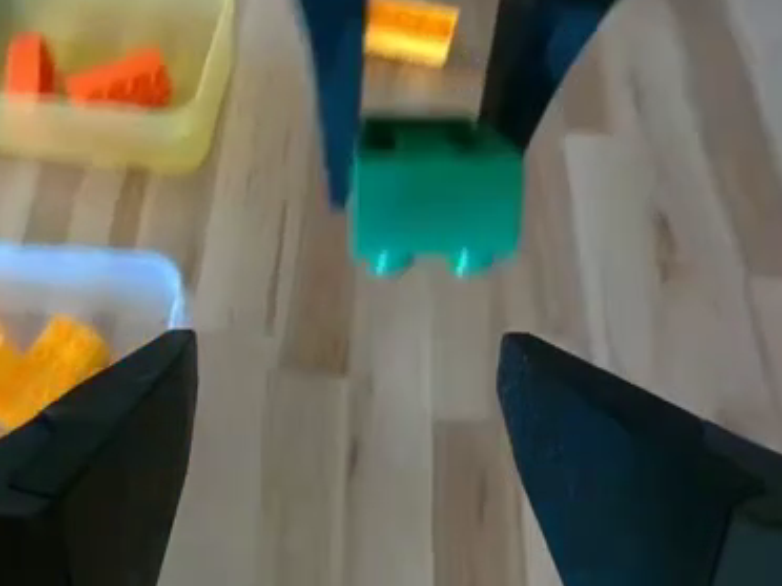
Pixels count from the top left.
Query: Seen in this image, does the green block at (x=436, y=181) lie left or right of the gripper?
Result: right
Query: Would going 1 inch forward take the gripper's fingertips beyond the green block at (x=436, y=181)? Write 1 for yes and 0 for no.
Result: 0
